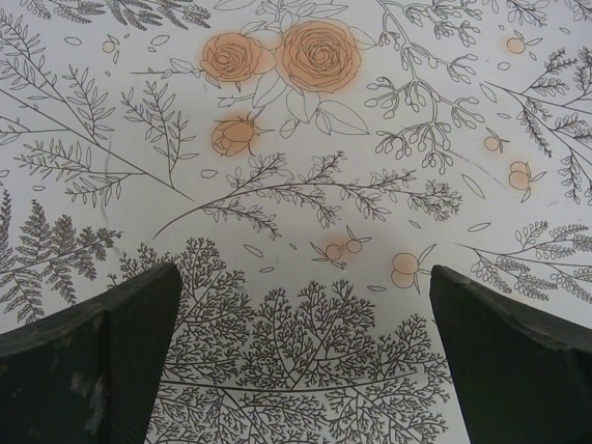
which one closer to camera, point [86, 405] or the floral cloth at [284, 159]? Point [86, 405] is nearer the lens.
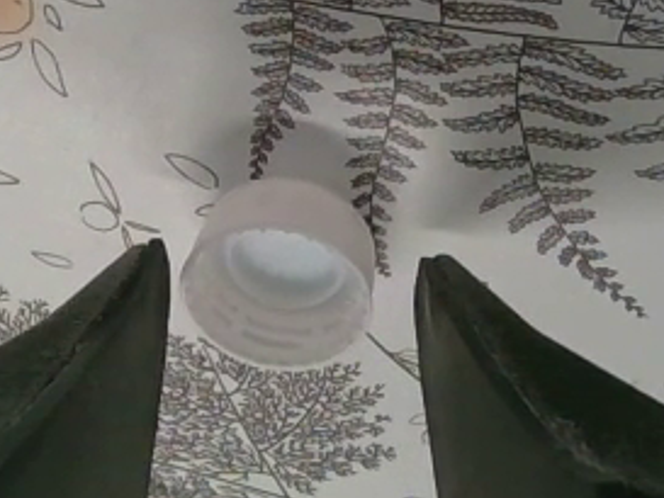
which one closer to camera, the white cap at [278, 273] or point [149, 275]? Point [149, 275] is nearer the lens.
